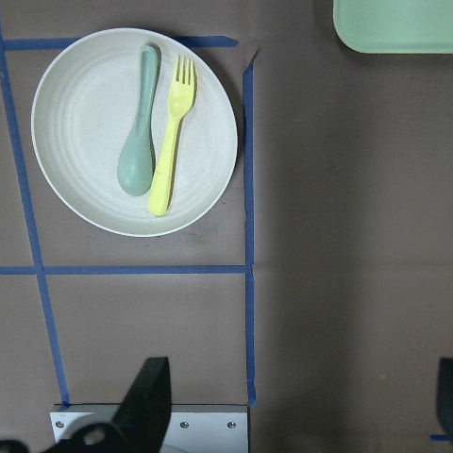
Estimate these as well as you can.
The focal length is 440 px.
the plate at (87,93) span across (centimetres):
20.3
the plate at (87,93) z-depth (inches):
17.4
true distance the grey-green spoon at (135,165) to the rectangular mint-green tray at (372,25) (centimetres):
27.3
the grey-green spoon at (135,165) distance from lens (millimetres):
458
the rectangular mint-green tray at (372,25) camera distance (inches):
16.5
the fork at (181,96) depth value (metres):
0.429
